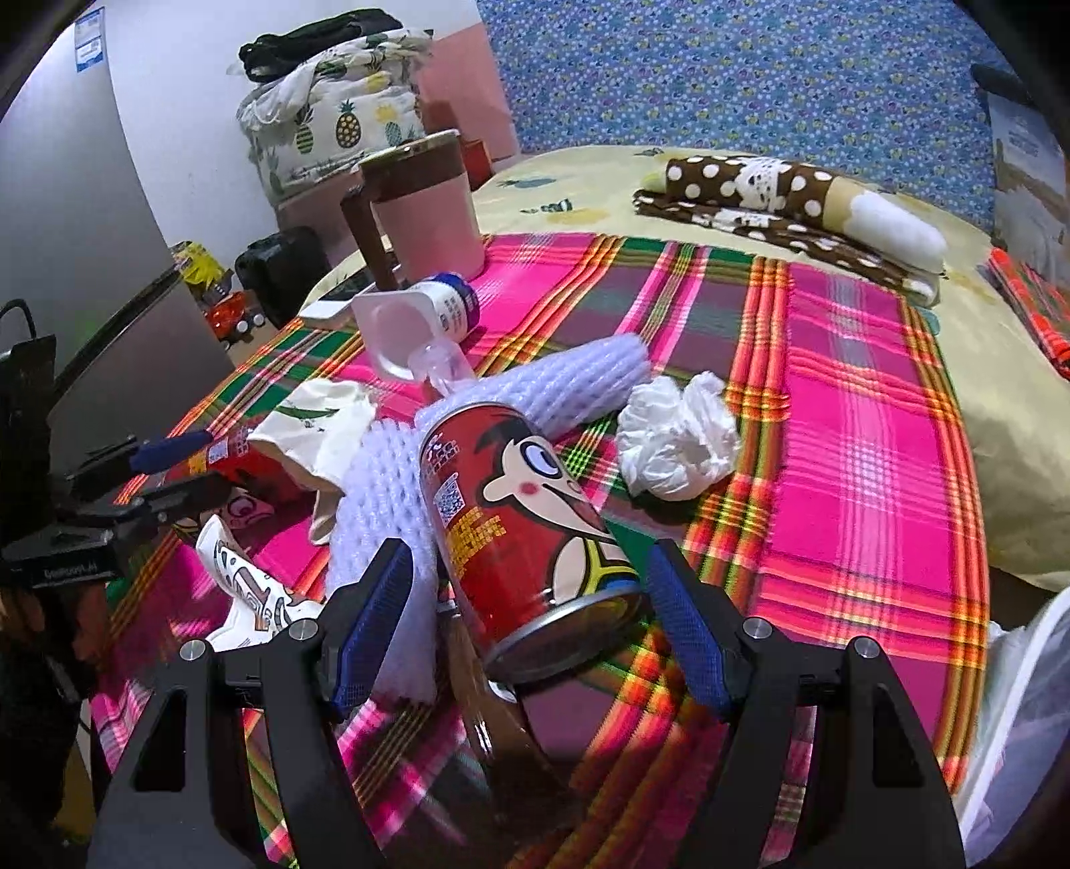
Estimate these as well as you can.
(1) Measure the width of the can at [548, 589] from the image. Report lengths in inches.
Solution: 1.8 in
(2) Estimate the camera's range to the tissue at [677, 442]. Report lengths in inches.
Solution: 5.1 in
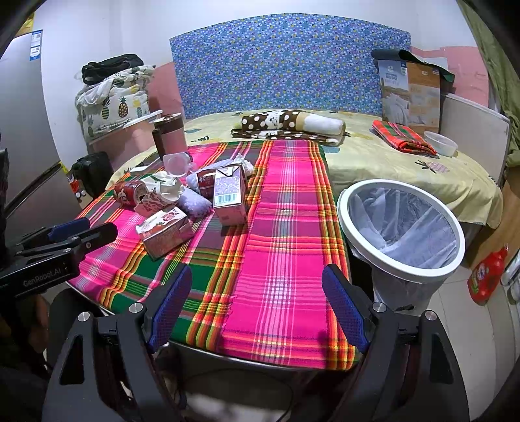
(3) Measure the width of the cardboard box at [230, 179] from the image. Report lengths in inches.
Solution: 1.6 in
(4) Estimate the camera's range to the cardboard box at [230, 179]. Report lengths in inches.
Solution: 10.6 in
